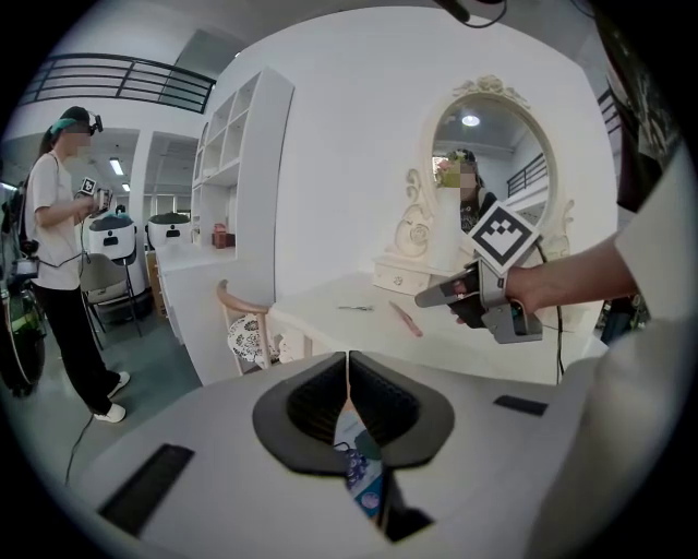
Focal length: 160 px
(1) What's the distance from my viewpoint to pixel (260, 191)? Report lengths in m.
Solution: 0.770 meters
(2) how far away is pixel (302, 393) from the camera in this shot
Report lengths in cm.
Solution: 6.6 centimeters
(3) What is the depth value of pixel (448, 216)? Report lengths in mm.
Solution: 413 millimeters
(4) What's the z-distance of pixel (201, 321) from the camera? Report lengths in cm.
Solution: 62.0 centimeters
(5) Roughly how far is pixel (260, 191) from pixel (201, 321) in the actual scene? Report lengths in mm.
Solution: 728 millimeters
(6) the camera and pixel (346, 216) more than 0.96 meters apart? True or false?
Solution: False
